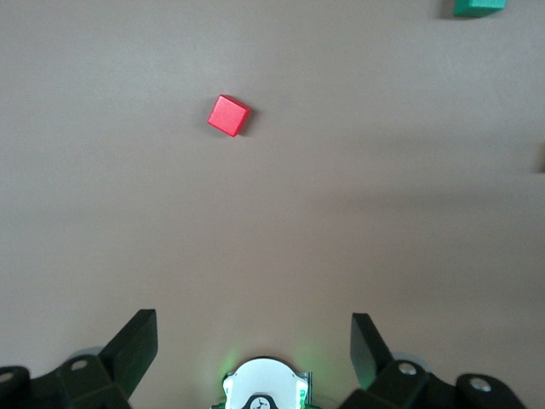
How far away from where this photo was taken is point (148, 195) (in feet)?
2.02

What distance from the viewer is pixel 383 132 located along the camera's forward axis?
561 millimetres

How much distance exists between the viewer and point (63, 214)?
0.64 metres

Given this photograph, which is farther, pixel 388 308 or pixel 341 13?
pixel 388 308

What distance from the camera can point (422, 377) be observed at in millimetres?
100

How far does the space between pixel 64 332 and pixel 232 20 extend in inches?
28.68

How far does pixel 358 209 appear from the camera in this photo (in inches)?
23.79

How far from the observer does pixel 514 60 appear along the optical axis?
51.8 cm

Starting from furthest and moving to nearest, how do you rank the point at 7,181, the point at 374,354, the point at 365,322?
the point at 7,181 > the point at 365,322 > the point at 374,354

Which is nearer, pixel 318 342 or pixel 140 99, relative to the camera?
pixel 140 99

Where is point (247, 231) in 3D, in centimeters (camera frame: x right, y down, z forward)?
(-5.2, 4.4, 62.8)

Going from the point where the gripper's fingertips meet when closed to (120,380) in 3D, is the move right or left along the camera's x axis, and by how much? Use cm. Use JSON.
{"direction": "left", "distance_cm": 4.5}

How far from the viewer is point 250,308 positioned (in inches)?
26.81

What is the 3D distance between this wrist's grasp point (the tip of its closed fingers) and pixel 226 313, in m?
0.56

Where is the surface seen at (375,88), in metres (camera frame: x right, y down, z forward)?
(0.166, -0.197, 0.540)

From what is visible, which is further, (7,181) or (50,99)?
(7,181)

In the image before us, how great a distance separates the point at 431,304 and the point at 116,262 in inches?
25.19

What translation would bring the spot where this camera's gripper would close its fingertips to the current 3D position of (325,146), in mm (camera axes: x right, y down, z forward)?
(98, -168, 409)

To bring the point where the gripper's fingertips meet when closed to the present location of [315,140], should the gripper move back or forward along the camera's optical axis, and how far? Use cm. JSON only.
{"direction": "forward", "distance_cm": 40.6}

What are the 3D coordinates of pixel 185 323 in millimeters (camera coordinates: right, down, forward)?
(-191, 245, 700)

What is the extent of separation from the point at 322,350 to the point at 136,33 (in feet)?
2.28

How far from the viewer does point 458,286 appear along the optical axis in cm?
64.3

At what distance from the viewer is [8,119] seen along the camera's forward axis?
1.915 ft

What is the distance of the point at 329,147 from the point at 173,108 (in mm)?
278

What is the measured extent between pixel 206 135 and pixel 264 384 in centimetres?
51.6

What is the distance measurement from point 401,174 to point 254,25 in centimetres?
35.0

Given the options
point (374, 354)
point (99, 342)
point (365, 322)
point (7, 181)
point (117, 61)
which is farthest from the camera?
point (99, 342)
